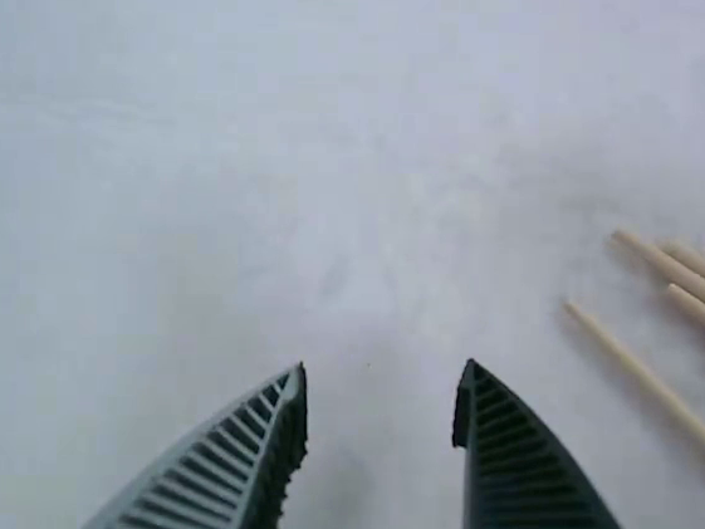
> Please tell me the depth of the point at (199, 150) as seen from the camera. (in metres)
0.192
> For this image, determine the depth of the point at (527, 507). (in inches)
3.6
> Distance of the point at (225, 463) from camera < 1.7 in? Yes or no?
no
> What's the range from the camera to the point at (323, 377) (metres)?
0.159
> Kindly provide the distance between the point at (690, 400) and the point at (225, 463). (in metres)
0.113
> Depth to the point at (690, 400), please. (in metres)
0.143
